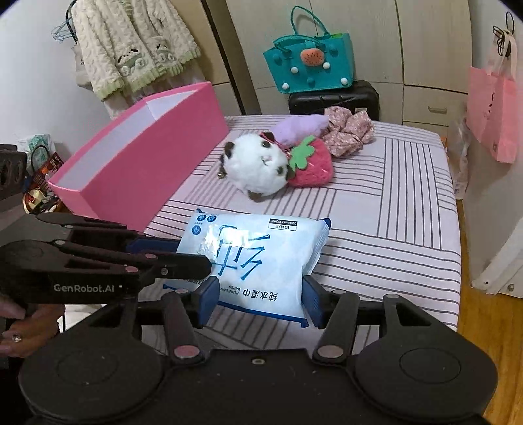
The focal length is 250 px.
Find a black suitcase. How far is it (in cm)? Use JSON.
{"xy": [360, 96], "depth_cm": 74.9}
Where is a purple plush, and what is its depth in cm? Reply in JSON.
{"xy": [289, 131], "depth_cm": 32.0}
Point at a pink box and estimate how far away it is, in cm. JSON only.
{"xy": [120, 177], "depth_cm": 25.7}
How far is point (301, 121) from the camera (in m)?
0.310
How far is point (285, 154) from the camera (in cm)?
26.4
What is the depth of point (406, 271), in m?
0.184
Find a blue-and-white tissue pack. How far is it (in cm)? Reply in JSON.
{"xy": [260, 257], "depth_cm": 14.3}
